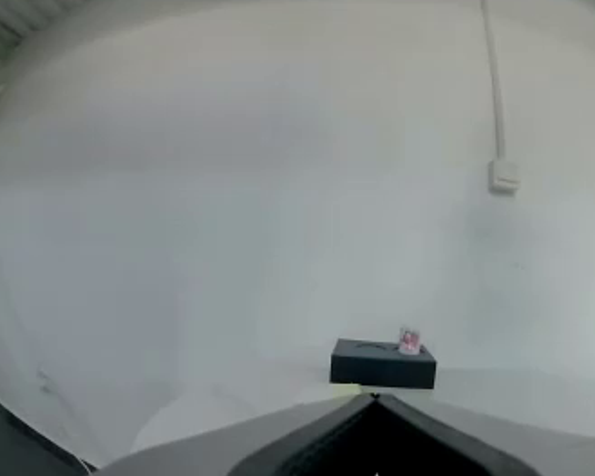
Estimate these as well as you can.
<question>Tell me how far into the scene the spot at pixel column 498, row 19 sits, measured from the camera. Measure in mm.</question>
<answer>About 750 millimetres from the camera.</answer>
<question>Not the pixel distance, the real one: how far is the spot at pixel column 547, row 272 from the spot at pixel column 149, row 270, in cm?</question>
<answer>I get 124.4 centimetres.</answer>
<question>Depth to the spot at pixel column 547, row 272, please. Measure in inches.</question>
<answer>Looks like 23.1 inches.</answer>
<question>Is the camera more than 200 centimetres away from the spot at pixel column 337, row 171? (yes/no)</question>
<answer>No</answer>
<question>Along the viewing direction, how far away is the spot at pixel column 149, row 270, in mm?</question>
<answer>Its depth is about 877 millimetres.</answer>
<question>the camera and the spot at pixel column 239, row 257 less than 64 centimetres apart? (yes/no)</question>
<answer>No</answer>
